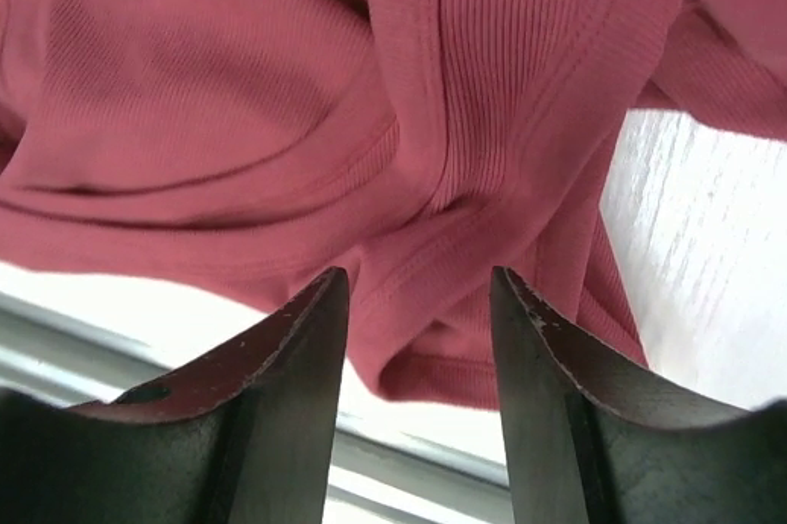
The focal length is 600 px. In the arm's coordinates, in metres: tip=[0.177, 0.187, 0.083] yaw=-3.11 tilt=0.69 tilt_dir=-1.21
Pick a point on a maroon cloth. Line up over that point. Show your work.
Maroon cloth: pixel (252, 59)
Spot straight below the gripper: (445, 243)
Error right in the picture ≈ -0.067 m
Error up in the picture ≈ 0.053 m
Picture right, in the arm's axes = (cos(yaw), sin(yaw)) = (cos(-3.11), sin(-3.11)) = (-1.000, -0.032)
Picture up, in the arm's axes = (-sin(yaw), cos(yaw)) = (0.032, -1.000)
Move = error right × picture right + error up × picture up = -0.067 × (-1.000, -0.032) + 0.053 × (0.032, -1.000) = (0.069, -0.051) m
New position = tip + move = (0.177, 0.187) + (0.069, -0.051) = (0.246, 0.136) m
Length of the move = √(0.069² + (-0.051)²) = 0.086 m
Lined up to begin with (within 0.02 m)? 0.086 ≥ 0.02, so no
